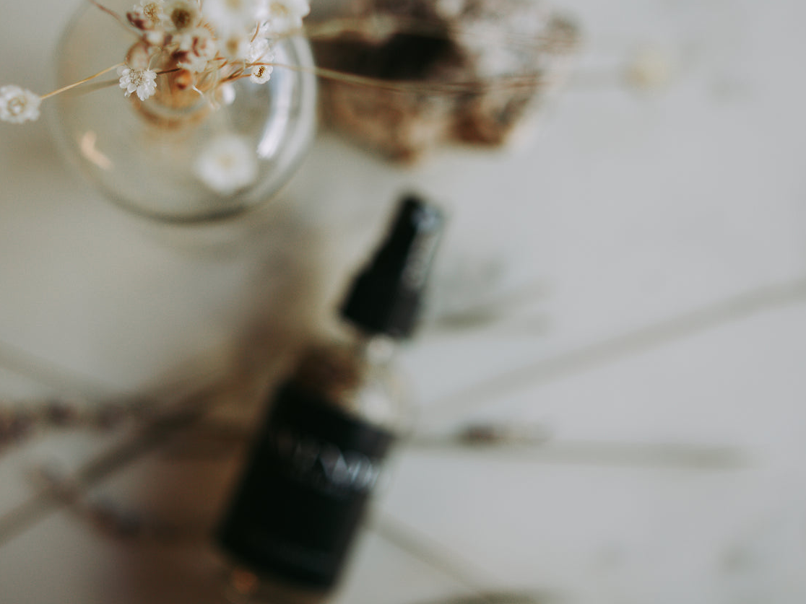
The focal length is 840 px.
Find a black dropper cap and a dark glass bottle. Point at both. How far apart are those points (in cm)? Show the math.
Black dropper cap: pixel (396, 272), depth ≈ 21.9 cm
Dark glass bottle: pixel (331, 430), depth ≈ 22.0 cm
Gap in the image plane ≈ 4.5 cm
Depth gap = 22.0 - 21.9 = 0.1 cm
Total distance = √(gap in the image plane² + depth gap²) = √(4.5² + 0.1²) = 4.5 cm
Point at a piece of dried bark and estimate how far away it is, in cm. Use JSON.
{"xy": [438, 62], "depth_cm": 23.1}
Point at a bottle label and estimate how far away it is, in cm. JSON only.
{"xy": [305, 491], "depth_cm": 22.3}
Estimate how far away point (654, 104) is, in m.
0.262
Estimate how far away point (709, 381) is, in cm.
26.8
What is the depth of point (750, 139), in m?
0.265
